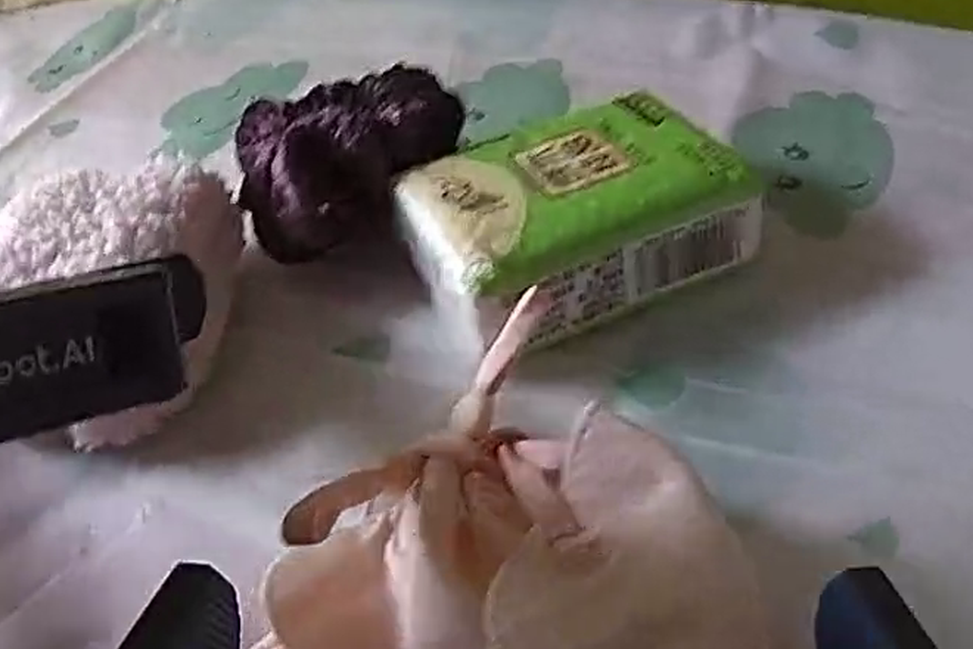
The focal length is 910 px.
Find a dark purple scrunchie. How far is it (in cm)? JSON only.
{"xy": [320, 155], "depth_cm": 19.6}
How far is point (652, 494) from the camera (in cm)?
13.2
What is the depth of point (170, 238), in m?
0.189
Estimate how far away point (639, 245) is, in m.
0.180
